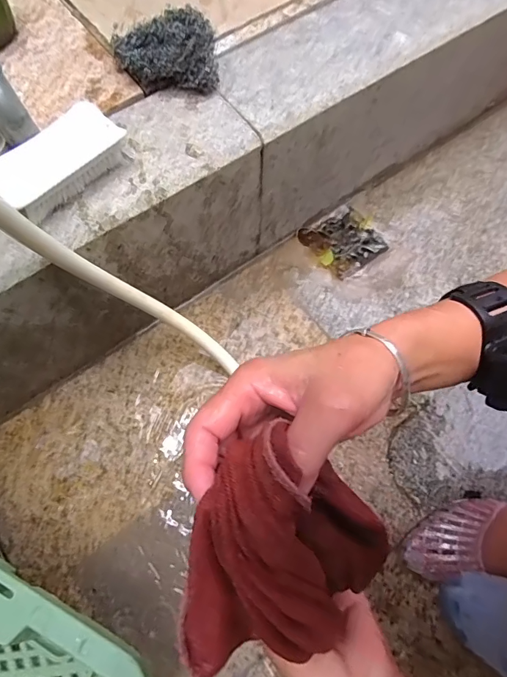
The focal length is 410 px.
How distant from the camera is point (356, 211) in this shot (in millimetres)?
630

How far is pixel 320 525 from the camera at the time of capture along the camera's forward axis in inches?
8.56

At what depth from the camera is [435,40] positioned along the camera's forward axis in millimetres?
476

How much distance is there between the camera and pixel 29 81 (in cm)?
43.5

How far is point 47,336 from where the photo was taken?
0.439 meters

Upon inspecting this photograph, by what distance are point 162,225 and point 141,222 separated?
0.088ft

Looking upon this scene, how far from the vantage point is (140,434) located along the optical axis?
1.668 ft

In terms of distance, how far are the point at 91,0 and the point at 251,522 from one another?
596mm

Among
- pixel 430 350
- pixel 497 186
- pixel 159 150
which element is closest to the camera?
pixel 430 350

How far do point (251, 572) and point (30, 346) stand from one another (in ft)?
1.183

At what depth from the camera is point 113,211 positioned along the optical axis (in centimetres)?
38.0

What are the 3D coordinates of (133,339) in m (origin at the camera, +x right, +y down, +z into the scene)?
(-0.163, 0.001, 0.555)

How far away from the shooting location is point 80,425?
0.510 meters

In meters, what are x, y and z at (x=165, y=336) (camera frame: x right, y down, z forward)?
(-0.120, -0.003, 0.557)

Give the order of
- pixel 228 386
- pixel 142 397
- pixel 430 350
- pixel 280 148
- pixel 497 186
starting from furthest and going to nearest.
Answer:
1. pixel 497 186
2. pixel 142 397
3. pixel 280 148
4. pixel 430 350
5. pixel 228 386

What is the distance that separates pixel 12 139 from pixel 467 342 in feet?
1.406

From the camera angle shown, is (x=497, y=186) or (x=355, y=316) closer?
(x=355, y=316)

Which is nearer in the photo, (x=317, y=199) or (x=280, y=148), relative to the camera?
(x=280, y=148)

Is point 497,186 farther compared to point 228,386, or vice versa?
point 497,186

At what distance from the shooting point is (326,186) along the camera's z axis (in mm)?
565

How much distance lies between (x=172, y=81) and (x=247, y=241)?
0.648 feet

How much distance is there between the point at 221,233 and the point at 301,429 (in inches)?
14.04

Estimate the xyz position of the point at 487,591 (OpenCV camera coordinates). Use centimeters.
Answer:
(18.2, 19.7, 31.8)
